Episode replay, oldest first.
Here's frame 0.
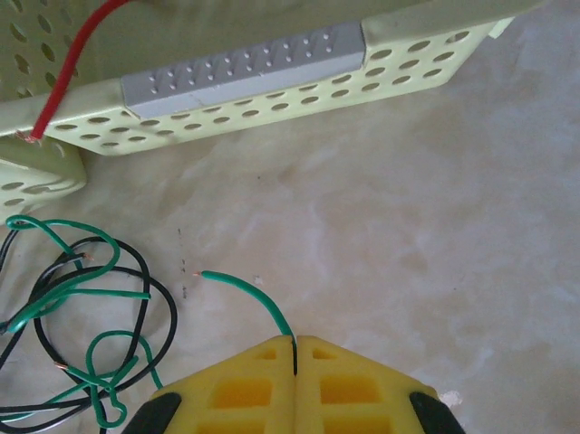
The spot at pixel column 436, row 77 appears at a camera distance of 6.8 inches.
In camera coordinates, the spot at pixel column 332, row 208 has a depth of 7.4 inches.
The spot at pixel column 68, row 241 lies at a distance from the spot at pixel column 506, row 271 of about 9.2 inches.
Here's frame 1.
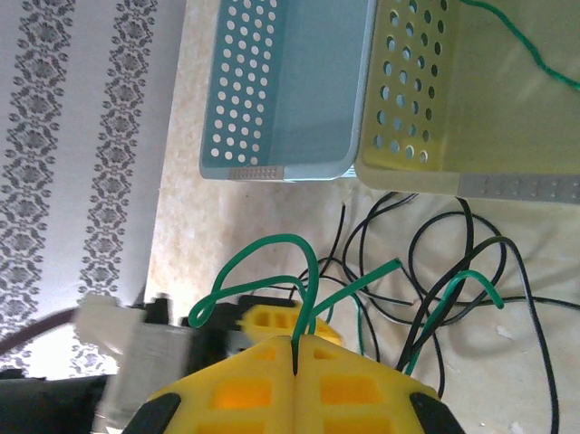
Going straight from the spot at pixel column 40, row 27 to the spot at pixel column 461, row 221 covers 27.9 inches.
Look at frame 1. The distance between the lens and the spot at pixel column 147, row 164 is 28.3 inches.
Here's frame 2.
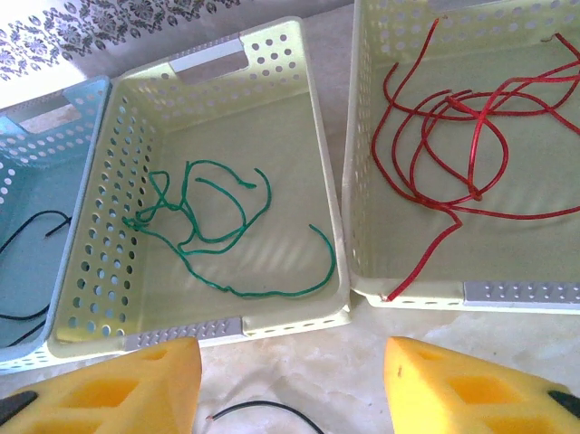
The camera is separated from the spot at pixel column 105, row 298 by 11.4 inches.
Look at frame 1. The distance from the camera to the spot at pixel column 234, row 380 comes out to 2.8 inches.
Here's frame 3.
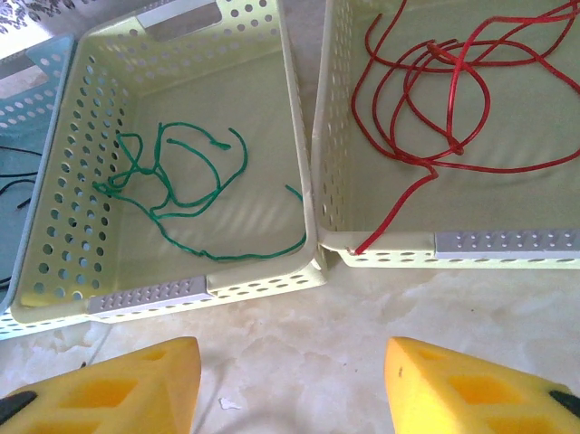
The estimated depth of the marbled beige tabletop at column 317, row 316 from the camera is 10.1 inches.
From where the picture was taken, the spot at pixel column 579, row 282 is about 8.6 inches away.
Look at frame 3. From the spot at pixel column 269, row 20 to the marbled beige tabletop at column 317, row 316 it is 11.4 inches.
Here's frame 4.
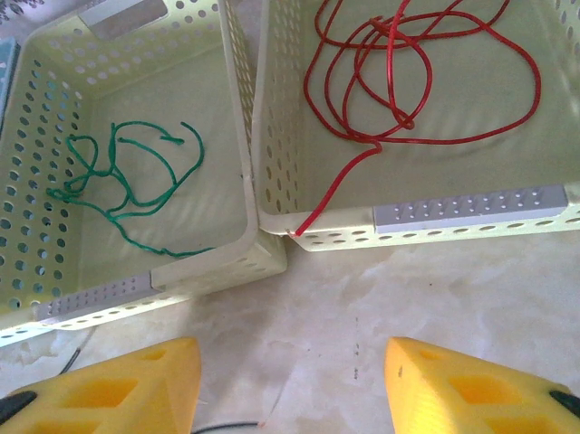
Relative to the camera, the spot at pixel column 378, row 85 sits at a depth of 11.6 inches.
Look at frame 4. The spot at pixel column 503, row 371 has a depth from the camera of 2.8 inches.
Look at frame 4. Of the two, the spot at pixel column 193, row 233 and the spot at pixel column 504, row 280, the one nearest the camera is the spot at pixel column 504, row 280.
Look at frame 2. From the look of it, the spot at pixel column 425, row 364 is 2.9 inches from the camera.
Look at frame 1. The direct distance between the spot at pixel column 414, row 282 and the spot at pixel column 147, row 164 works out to 24.3 inches.
